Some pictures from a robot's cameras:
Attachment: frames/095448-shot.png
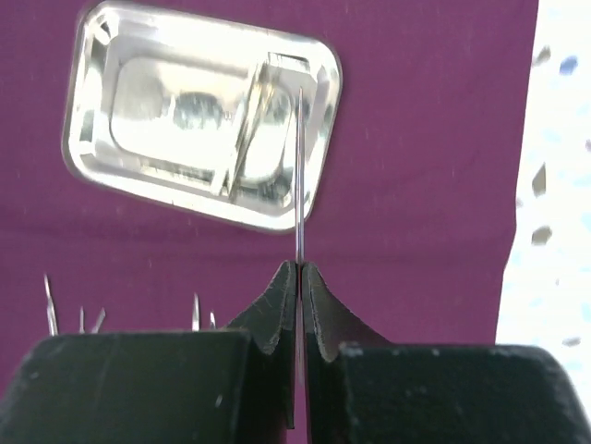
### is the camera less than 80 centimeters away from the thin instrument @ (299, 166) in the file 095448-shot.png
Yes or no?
Yes.

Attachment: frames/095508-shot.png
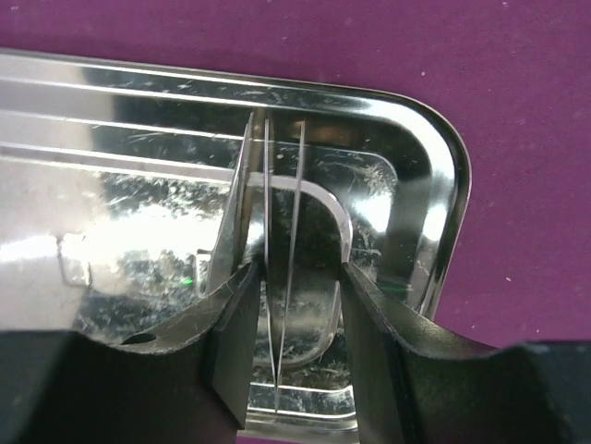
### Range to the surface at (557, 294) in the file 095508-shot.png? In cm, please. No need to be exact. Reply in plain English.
The camera depth at the surface at (557, 294) in the file 095508-shot.png is 15 centimeters.

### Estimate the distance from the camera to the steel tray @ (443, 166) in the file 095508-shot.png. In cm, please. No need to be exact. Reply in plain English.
The camera is separated from the steel tray @ (443, 166) in the file 095508-shot.png by 13 centimeters.

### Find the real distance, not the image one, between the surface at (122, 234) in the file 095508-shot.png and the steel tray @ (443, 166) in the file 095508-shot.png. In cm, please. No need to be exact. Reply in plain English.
The direct distance between the surface at (122, 234) in the file 095508-shot.png and the steel tray @ (443, 166) in the file 095508-shot.png works out to 13 centimeters.

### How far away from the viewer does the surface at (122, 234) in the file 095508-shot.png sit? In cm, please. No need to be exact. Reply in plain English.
The depth of the surface at (122, 234) in the file 095508-shot.png is 15 centimeters.

